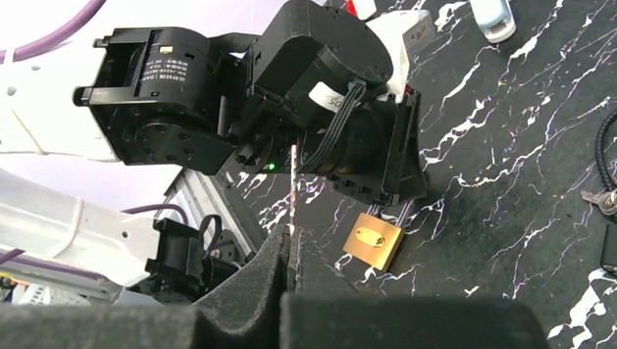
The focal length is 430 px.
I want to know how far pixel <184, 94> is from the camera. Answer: Approx. 0.235 m
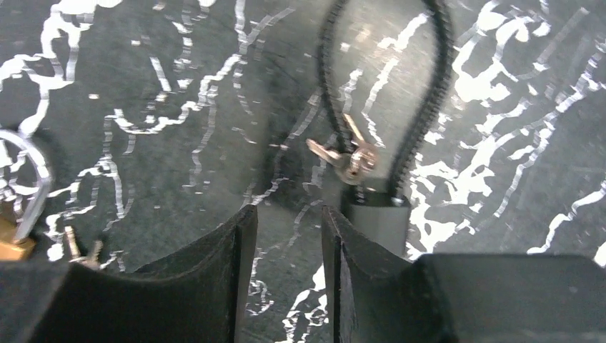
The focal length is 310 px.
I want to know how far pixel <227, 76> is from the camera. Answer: Approx. 0.157 m
